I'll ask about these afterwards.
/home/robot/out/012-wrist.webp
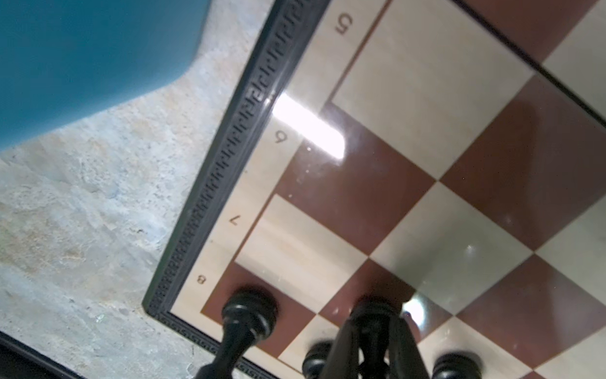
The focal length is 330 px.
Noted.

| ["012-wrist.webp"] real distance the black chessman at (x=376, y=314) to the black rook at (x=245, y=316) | 4.2 centimeters |
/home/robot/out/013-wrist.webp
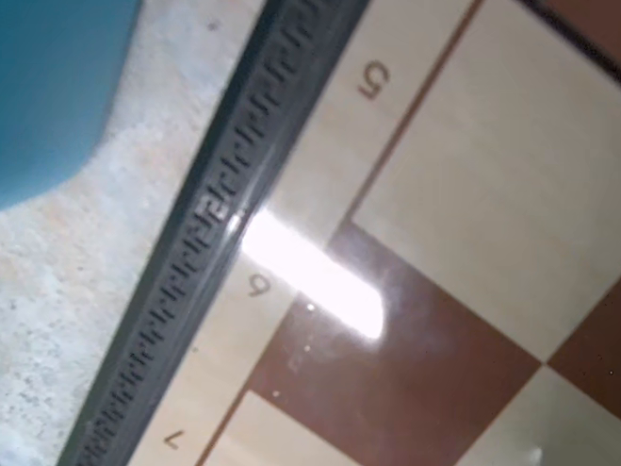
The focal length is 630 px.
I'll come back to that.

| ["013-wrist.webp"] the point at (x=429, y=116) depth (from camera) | 7.6 centimeters |
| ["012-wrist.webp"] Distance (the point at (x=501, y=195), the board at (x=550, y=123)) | 1.9 centimeters |
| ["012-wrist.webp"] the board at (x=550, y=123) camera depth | 6.0 centimeters |
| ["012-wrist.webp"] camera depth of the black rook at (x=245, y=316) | 11.5 centimeters |
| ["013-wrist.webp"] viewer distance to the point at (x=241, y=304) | 9.3 centimeters |
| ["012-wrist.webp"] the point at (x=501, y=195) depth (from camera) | 7.2 centimeters |
